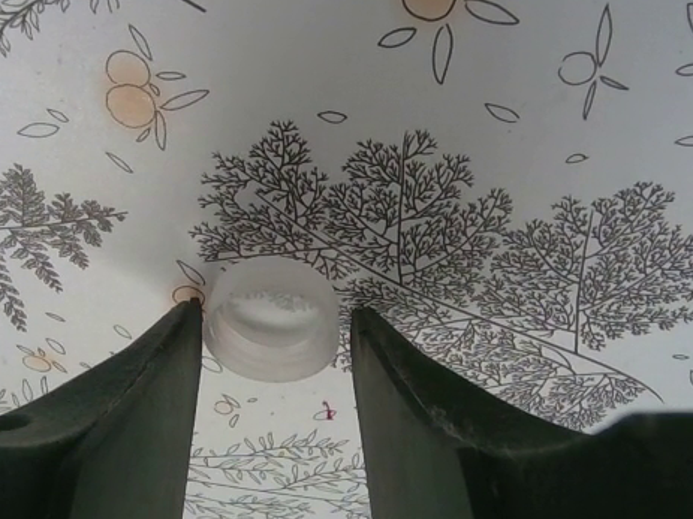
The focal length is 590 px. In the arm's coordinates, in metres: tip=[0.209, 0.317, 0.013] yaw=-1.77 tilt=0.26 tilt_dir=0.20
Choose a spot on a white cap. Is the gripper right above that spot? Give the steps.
White cap: pixel (271, 319)
Spot straight below the gripper: (276, 316)
Gap right in the image ≈ -0.001 m
Gap up in the image ≈ -0.001 m
Image right, in the arm's axes = (cos(yaw), sin(yaw)) = (cos(-1.77), sin(-1.77)) = (-0.198, -0.980)
Image up, in the arm's axes = (-sin(yaw), cos(yaw)) = (0.980, -0.198)
Move = gap right * image right + gap up * image up = -0.001 * (-0.198, -0.980) + (-0.001) * (0.980, -0.198) = (-0.001, 0.001) m
Target = tip + move = (0.209, 0.317) + (-0.001, 0.001) = (0.208, 0.318) m
Distance to move = sqrt((-0.001)^2 + 0.001^2) = 0.001 m
Lined up (within 0.02 m)? 0.001 < 0.02, so yes
